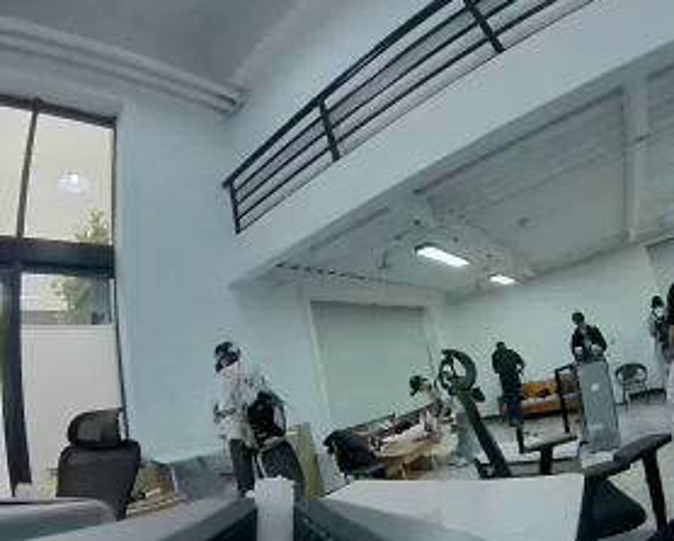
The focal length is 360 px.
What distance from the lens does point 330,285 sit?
5.069m

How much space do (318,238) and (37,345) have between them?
8.798 ft

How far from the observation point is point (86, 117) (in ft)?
11.578

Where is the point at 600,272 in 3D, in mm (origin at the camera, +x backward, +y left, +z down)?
(-4751, -3698, -54)

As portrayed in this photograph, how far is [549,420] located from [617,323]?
1684 millimetres

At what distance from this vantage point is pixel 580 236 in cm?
477.8

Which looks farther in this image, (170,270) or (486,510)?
(170,270)

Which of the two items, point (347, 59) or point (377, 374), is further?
point (377, 374)

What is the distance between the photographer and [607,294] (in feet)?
15.251

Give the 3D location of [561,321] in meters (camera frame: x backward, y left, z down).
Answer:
(-5.043, -3.293, 0.661)

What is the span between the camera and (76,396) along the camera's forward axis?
8.353ft

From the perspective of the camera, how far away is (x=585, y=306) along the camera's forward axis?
4.823 metres

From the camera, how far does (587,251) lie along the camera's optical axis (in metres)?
4.902

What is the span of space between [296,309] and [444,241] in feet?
6.434

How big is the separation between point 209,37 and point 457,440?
19.468ft

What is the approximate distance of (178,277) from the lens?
345.1 cm

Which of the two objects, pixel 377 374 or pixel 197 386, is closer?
pixel 197 386

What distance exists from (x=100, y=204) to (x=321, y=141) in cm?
233.9

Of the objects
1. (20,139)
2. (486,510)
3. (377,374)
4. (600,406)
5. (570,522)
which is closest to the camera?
(570,522)

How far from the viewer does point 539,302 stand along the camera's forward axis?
17.360 ft

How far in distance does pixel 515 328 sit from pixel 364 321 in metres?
2.350

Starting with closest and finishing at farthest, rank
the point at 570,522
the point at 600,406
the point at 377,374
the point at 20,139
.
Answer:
the point at 570,522, the point at 20,139, the point at 600,406, the point at 377,374

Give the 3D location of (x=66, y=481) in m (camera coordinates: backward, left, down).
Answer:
(-1.083, 1.086, 0.846)
